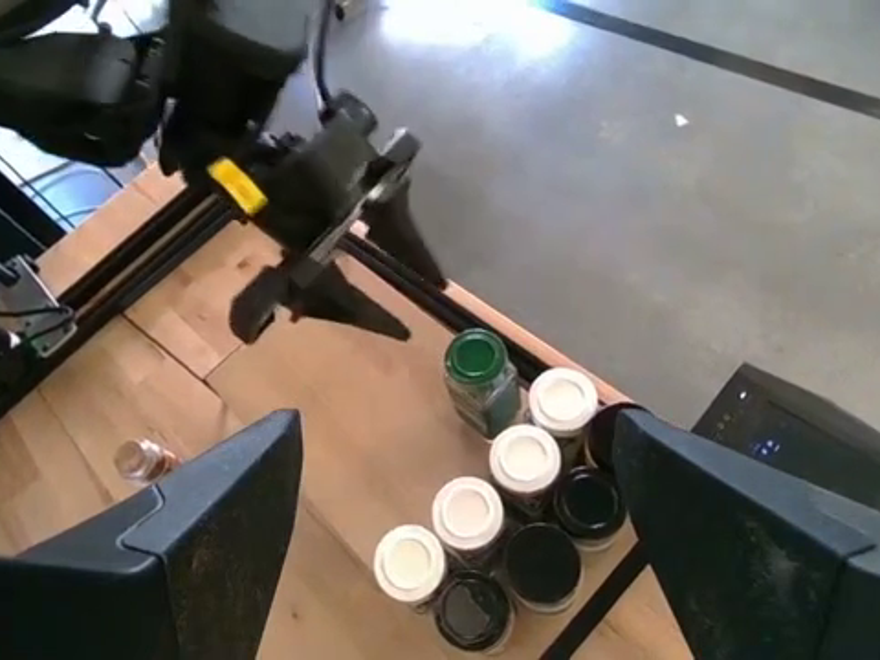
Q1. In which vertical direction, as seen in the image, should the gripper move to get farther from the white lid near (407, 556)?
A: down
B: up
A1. B

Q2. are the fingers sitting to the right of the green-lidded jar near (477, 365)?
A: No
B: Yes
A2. A

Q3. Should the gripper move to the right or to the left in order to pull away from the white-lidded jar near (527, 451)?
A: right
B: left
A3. B

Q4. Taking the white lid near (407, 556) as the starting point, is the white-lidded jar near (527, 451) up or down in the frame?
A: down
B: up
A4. B

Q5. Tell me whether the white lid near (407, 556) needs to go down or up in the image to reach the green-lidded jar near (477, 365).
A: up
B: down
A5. A

